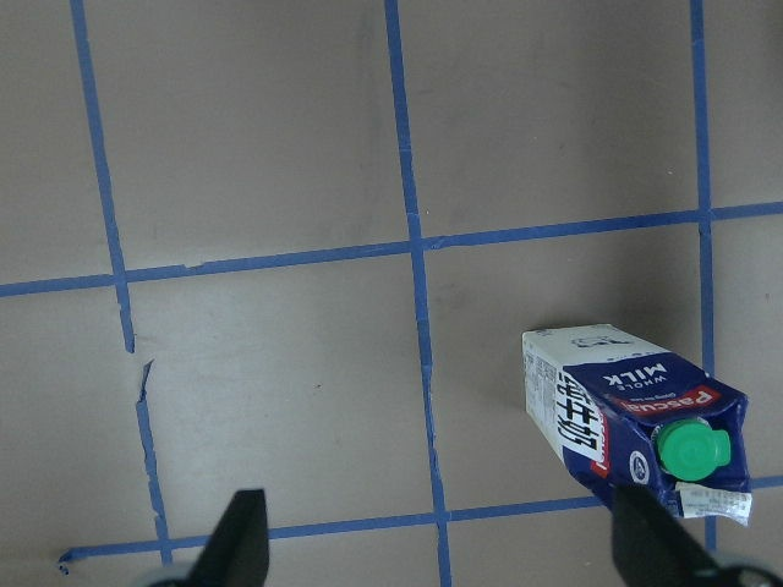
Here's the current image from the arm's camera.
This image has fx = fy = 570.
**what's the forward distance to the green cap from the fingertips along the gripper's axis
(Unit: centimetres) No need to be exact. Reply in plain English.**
The fingertips would come level with the green cap after a forward move of 13 centimeters.

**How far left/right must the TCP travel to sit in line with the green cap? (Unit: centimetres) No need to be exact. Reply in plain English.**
Taken left-right from the claw, the green cap is located 14 centimeters to the right.

